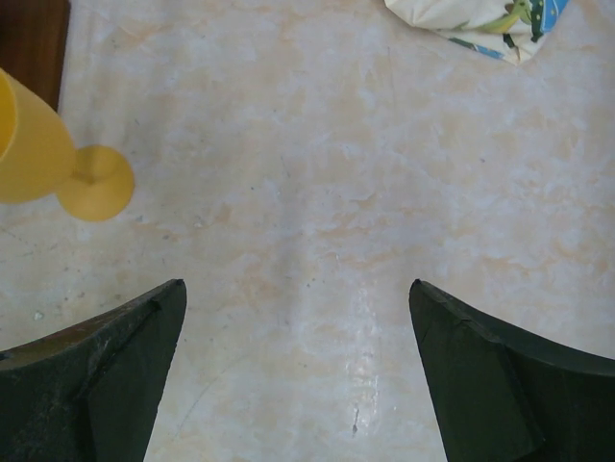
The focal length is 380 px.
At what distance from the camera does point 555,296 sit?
1.232ft

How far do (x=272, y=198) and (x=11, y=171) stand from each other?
0.685 ft

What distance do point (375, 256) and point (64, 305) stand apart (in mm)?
300

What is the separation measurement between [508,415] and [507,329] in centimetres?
2.2

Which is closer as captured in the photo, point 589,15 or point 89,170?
point 89,170

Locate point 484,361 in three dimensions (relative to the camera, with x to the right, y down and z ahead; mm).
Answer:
(42, 30, 88)

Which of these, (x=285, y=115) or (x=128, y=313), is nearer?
(x=128, y=313)

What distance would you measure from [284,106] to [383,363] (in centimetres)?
27.1

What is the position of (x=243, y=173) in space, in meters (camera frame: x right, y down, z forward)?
(-0.063, -0.059, 0.372)

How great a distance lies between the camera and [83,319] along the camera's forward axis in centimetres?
35.2

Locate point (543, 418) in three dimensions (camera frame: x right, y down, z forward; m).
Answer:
(0.043, 0.033, 0.067)

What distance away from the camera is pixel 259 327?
0.36 m

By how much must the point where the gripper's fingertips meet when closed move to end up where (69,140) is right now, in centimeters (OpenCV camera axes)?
(-16.2, -8.6, 11.1)

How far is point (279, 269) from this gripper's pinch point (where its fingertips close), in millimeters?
218

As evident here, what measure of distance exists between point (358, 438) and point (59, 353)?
34.1 cm

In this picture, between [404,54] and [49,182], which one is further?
[404,54]

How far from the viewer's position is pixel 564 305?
37.5 cm

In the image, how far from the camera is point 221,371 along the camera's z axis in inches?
13.93

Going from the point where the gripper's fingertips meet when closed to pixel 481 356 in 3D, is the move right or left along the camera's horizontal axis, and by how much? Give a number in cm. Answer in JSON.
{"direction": "right", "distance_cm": 4.6}

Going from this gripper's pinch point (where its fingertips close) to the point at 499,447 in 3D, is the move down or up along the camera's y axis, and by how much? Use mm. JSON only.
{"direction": "down", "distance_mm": 27}

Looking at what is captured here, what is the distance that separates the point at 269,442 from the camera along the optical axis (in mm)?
350

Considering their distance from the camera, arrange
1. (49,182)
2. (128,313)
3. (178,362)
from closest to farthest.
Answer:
(128,313) < (49,182) < (178,362)

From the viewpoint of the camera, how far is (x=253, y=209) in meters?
0.37

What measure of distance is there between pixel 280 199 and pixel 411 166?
137mm

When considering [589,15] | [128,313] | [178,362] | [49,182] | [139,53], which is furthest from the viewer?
[589,15]

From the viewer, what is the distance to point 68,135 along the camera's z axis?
259mm

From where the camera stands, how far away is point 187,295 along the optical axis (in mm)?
359
